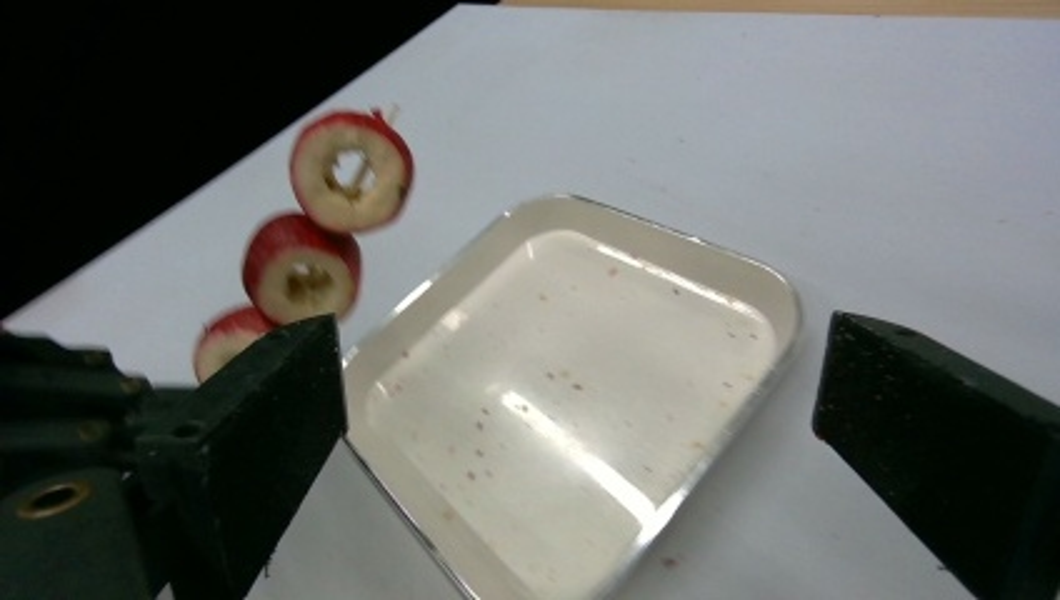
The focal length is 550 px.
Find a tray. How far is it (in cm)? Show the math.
Pixel: (561, 376)
Endpoints: (425, 544), (670, 231)
Apparent size = sqrt((670 - 425)**2 + (544 - 231)**2) = 397 px
True size ~ 15.1 cm
Depth = focal length * true size / apparent size = 550 * 15.1 / 397 = 20.9 cm
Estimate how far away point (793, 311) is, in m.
0.184
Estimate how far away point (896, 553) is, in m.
0.146
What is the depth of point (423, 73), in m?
0.483
